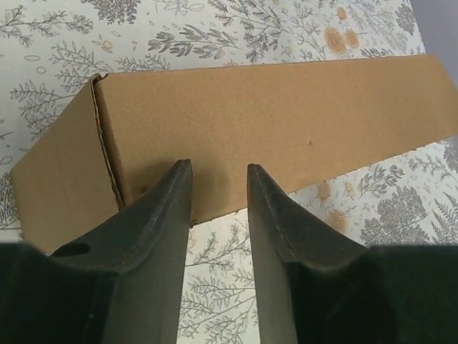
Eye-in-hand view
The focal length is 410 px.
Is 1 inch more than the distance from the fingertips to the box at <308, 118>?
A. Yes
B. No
B
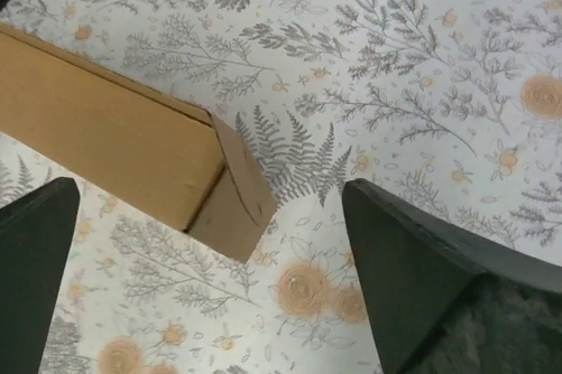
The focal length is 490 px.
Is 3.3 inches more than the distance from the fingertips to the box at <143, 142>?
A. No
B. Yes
A
